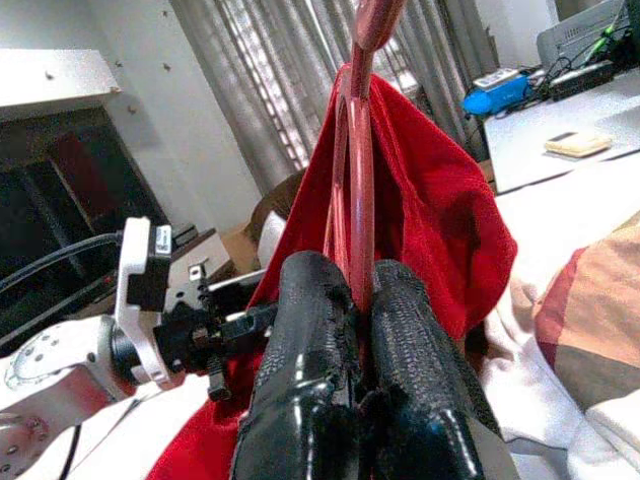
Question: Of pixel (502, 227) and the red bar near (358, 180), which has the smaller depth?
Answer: red bar near (358, 180)

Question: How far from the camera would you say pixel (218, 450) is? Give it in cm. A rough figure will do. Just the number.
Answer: 26

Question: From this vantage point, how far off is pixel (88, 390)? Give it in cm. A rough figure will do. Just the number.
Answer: 27

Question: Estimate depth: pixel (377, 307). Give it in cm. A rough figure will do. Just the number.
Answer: 8

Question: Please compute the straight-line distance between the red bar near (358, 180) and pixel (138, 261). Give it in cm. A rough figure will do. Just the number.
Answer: 19

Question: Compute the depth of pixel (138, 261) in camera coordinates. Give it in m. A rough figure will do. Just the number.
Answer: 0.23

